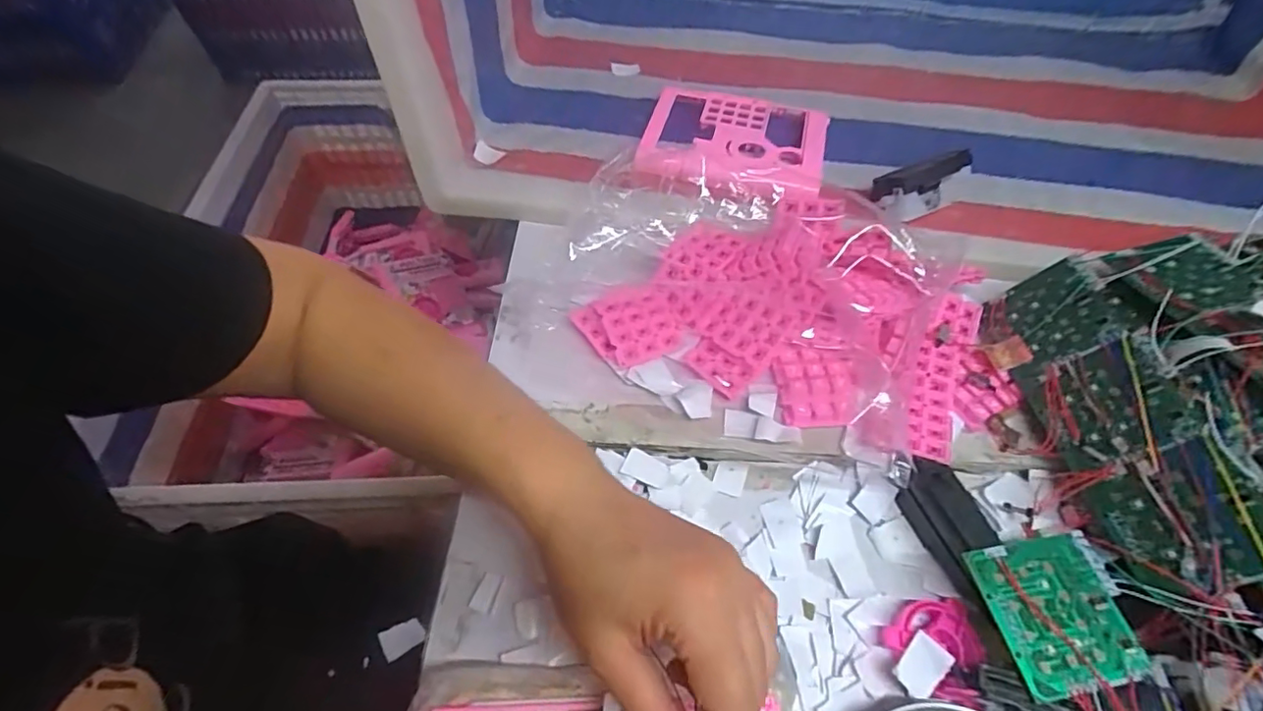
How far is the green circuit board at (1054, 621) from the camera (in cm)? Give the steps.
Edge pixels: (1015, 539), (1093, 692)
True span ≈ 9.1 cm
Span in pixels = √((1093 - 1015)² + (692 - 539)²) = 172 px
Focal length ≈ 560 px
Depth = focal length × true span / span in pixels = 560 × 9.1 / 172 = 29.6 cm
